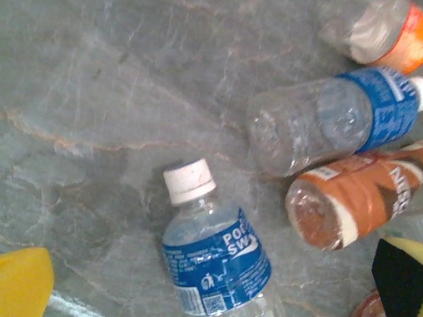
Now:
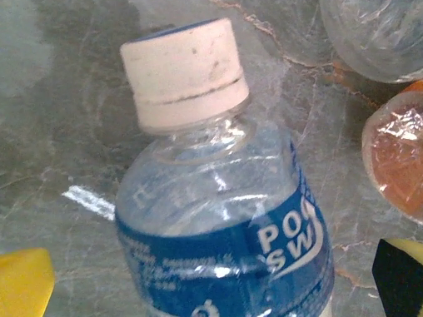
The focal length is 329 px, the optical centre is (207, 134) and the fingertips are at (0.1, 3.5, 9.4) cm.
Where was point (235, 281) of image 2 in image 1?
[217, 261]
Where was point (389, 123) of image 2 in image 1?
[295, 198]
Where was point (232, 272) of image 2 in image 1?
[215, 256]
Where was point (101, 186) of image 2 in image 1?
[148, 245]
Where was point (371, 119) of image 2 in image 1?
[287, 197]
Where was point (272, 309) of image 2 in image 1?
[236, 274]
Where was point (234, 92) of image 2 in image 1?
[209, 186]
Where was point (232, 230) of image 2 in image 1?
[213, 236]
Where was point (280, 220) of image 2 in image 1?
[231, 231]
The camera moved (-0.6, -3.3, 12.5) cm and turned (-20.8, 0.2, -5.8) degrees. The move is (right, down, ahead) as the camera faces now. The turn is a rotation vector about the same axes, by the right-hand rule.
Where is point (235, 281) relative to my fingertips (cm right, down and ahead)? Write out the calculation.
Match in image 1: (217, 261)
Lens distortion: small
Without the rotation = (217, 261) rotated by (20.8, -0.2, 5.8) degrees = (209, 136)
Shift in y = 136 - 281 = -145 px
Pixels from centre = 136 - 134 = 2 px
Depth = (focal length * move down - pixels from centre * move ahead) / shift = (329 * (-3.3) - 2 * 12.5) / (-145) = (-1085.7 - 25) / (-145) = -1110.7 / (-145) = 7.7 cm
Right of the camera = (x - centre x) * depth / focal length = (235 - 207) * 7.7 / 329 = 0.7 cm
Down from the camera = (y - centre y) * depth / focal length = (281 - 134) * 7.7 / 329 = 3.4 cm
From the fingertips = (right, down, depth) - fingertips = (0.7, 3.4, 7.7) - (0.1, 3.5, 9.4) = (0.6, -0.1, -1.7) cm
Is that point where the fingertips would close? yes
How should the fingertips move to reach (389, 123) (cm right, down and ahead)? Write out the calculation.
Match in image 1: (295, 198)
Lens distortion: small
Without the rotation = (295, 198) rotated by (20.8, -0.2, 5.8) degrees = (292, 86)
Shift in x = 292 - 389 = -97 px
Pixels from centre = 292 - 207 = 85 px
Depth = (focal length * move right - pixels from centre * move ahead) / shift = (329 * (-0.6) - 85 * 12.5) / (-97) = (-197.4 - 1062.5) / (-97) = -1259.9 / (-97) = 13.0 cm
Right of the camera = (x - centre x) * depth / focal length = (389 - 207) * 13.0 / 329 = 7.2 cm
Down from the camera = (y - centre y) * depth / focal length = (123 - 134) * 13.0 / 329 = -0.4 cm
From the fingertips = (right, down, depth) - fingertips = (7.2, -0.4, 13.0) - (0.1, 3.5, 9.4) = (7.1, -3.9, 3.6) cm
Is that point where the fingertips would close? no
